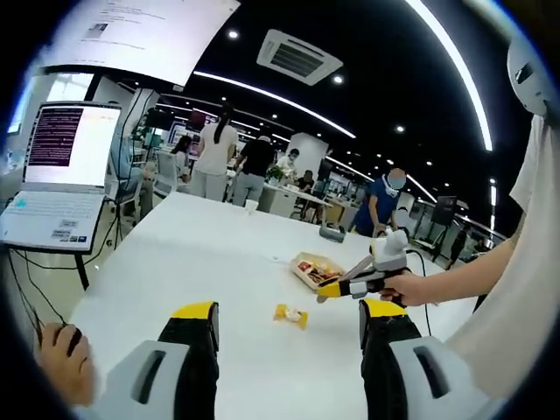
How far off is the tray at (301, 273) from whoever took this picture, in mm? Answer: 526
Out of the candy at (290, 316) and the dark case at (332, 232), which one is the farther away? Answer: dark case
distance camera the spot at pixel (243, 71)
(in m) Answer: 2.652
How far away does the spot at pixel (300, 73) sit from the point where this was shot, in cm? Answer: 201.5
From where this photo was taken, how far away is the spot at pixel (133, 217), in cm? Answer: 162.0
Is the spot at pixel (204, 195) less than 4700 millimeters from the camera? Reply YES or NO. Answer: YES.
